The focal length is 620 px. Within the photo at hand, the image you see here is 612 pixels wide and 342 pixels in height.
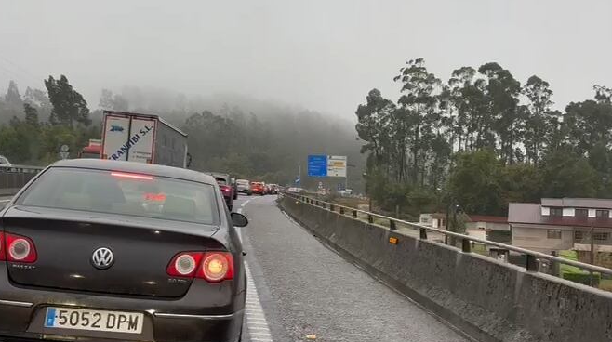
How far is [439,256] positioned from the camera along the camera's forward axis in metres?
8.20

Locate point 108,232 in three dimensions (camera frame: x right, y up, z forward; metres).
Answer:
(-1.18, -0.37, 3.72)

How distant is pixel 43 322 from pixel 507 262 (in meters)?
4.90

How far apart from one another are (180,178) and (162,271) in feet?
4.58

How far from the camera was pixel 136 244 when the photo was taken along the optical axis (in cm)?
371

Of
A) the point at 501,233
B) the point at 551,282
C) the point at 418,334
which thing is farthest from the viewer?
the point at 501,233

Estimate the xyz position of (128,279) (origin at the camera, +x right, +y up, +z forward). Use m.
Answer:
(-1.03, -0.63, 3.64)

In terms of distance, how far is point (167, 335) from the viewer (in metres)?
3.61

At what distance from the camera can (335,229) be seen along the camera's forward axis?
665 inches

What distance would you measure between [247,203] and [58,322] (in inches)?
1476

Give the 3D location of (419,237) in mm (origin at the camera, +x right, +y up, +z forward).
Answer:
(1733, -1020, 9468)

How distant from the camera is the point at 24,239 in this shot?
3.66m

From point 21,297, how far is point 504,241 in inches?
2551

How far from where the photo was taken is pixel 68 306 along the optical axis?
140 inches

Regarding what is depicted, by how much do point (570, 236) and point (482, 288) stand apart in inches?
2279

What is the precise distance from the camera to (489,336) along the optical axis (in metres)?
5.99

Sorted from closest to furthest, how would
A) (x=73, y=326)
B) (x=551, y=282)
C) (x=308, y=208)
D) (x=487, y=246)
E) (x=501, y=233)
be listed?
(x=73, y=326)
(x=551, y=282)
(x=487, y=246)
(x=308, y=208)
(x=501, y=233)

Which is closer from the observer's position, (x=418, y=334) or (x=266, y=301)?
(x=418, y=334)

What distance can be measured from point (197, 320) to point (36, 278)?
95 cm

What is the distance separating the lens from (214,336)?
146 inches

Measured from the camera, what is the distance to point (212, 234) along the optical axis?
158 inches

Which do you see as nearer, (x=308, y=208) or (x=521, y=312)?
(x=521, y=312)

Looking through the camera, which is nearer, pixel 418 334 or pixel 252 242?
pixel 418 334
